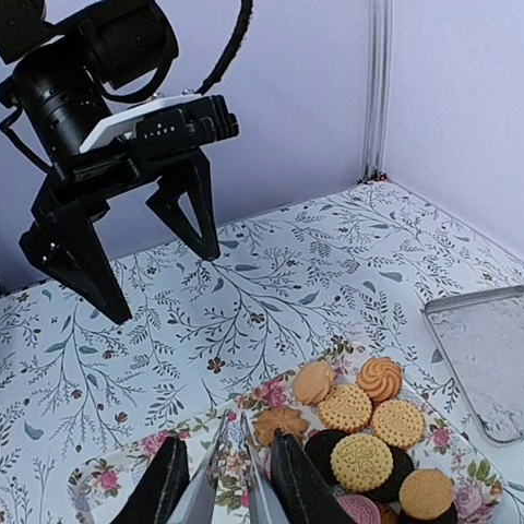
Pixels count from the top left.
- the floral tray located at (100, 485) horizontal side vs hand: Left
